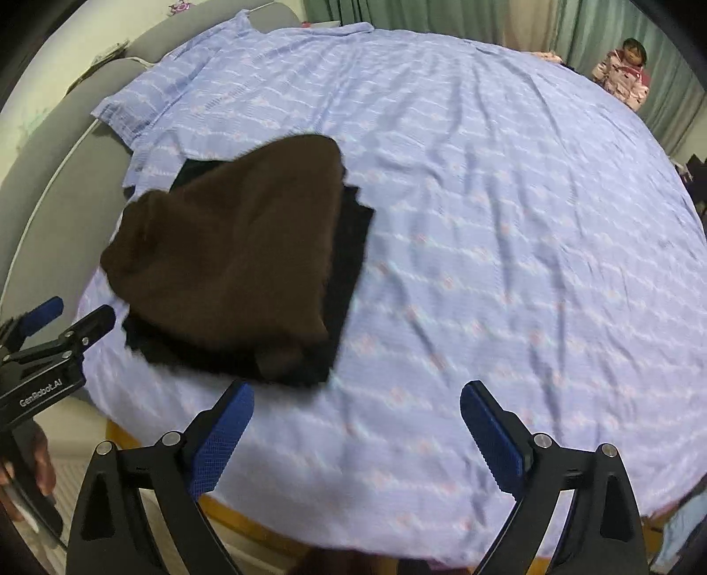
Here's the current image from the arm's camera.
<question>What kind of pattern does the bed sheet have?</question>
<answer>It has pale wavy lines with small pinkish motifs between them.</answer>
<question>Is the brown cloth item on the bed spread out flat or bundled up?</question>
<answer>It is loosely folded into a bundle.</answer>
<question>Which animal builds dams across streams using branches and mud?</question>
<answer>The beaver</answer>
<question>How far is it from pixel <239, 449> over to pixel <154, 299> (cm)? Return JSON.</question>
<answer>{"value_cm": 20.7}</answer>
<question>Identify whichever of pixel <439, 483> and pixel <446, 123> lies farther from the camera. Return JSON.</question>
<answer>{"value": "pixel <446, 123>"}</answer>
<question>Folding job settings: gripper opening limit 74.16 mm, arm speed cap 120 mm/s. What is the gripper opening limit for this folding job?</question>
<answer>The gripper opening limit is 74.16 mm.</answer>
<question>Between the spot at <353, 247> and pixel <224, 127>, what's the distance (cm)? Return JSON.</question>
<answer>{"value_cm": 38.7}</answer>
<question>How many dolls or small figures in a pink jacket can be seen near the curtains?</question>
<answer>Just one</answer>
